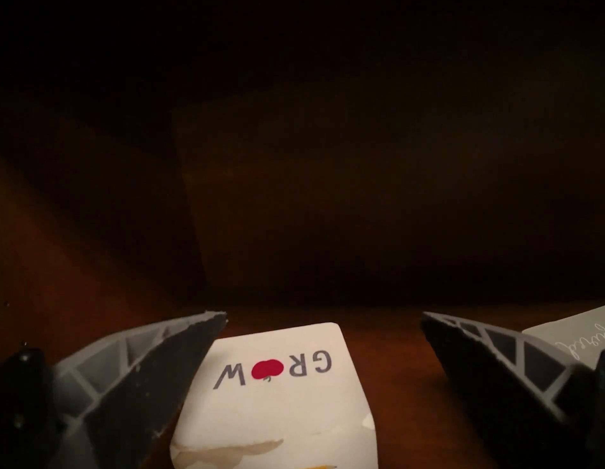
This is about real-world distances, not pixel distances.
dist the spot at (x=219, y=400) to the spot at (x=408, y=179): 27.6 centimeters.
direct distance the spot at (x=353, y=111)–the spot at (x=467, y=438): 29.6 centimeters.
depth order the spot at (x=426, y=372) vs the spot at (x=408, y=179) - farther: The spot at (x=408, y=179).
